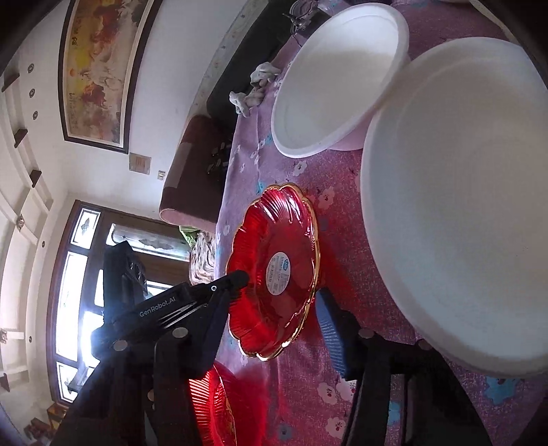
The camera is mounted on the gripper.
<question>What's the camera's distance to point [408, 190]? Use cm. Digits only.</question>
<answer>7.3</answer>
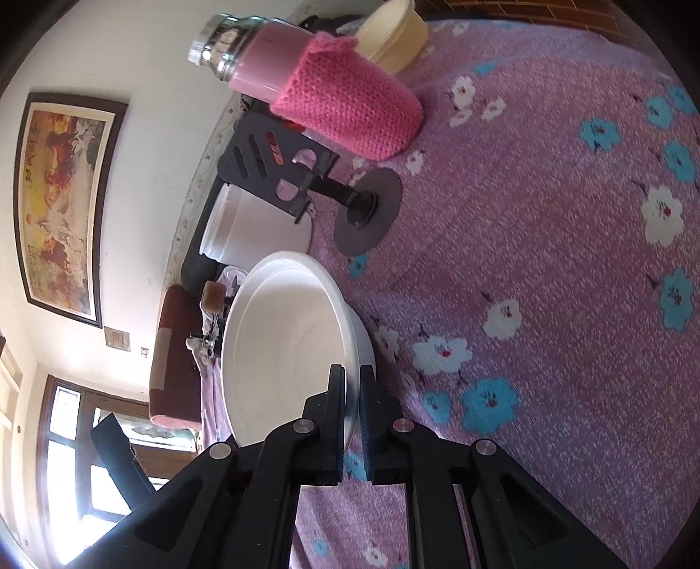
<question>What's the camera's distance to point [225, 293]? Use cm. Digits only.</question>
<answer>28.1</answer>
